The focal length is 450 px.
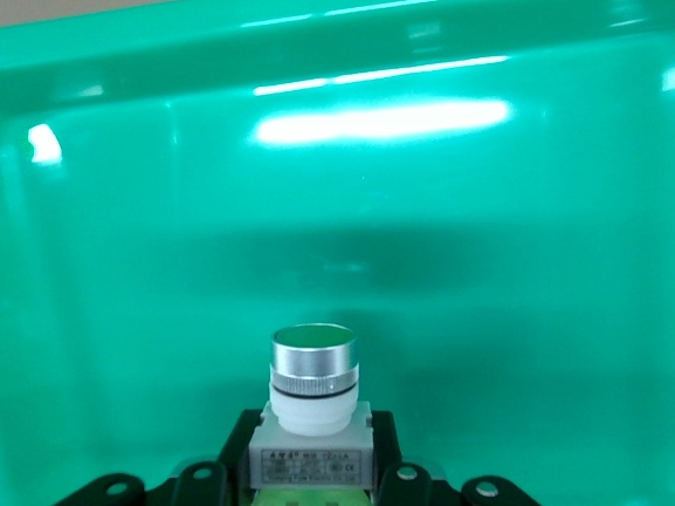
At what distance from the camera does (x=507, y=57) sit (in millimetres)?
177

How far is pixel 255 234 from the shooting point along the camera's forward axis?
197 millimetres

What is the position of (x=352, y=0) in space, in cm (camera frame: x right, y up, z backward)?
(0.5, 8.6, -15.6)

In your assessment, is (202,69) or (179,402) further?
(179,402)

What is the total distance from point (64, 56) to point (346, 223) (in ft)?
0.402

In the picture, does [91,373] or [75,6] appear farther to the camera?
[91,373]

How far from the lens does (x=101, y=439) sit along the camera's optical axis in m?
0.221

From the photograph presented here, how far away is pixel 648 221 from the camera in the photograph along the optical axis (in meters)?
0.182

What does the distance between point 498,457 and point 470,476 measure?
16 millimetres

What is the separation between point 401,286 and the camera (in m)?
0.195

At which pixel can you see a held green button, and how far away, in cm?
[314, 407], 13.6 cm

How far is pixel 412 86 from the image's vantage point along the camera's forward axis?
0.182 m

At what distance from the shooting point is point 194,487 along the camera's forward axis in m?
0.109

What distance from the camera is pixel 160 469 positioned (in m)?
0.221

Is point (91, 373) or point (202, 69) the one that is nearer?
point (202, 69)

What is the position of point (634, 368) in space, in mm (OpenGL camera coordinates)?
(129, -50, -192)

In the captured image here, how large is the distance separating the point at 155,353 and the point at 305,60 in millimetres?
145

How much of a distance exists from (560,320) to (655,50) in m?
0.110
